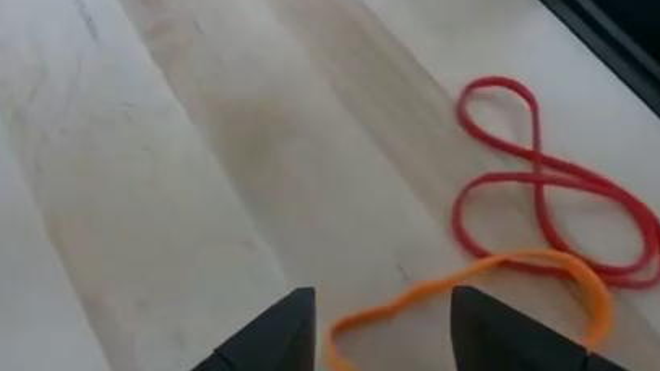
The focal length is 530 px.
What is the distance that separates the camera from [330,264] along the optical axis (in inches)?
5.33

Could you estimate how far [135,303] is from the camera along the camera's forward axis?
124 mm

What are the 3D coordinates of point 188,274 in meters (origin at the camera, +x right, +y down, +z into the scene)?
(-0.035, 0.022, 0.129)

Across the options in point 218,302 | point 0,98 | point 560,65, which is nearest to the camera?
point 218,302

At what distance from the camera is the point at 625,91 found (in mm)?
184

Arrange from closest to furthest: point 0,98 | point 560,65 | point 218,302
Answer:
1. point 218,302
2. point 0,98
3. point 560,65

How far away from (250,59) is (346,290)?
8.2 centimetres

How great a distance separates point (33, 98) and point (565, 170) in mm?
159

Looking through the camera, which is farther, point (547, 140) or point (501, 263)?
point (547, 140)

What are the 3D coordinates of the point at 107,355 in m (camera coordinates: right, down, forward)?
(-0.050, 0.038, 0.117)

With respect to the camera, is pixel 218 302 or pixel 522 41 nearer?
pixel 218 302

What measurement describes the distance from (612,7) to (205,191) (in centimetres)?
17.2

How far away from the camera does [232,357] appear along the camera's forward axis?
7.1 cm

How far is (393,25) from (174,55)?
0.075 meters

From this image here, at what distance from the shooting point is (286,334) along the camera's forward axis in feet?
0.262

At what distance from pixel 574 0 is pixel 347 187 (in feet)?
0.422

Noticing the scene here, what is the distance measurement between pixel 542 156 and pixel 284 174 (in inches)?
3.13

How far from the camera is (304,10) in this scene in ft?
0.604

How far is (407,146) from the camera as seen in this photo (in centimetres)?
15.9

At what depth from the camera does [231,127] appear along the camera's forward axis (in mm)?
154

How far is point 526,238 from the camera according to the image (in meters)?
0.147

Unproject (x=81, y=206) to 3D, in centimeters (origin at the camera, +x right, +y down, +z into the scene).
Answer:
(-6.4, 0.6, 13.5)

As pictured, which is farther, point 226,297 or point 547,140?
point 547,140
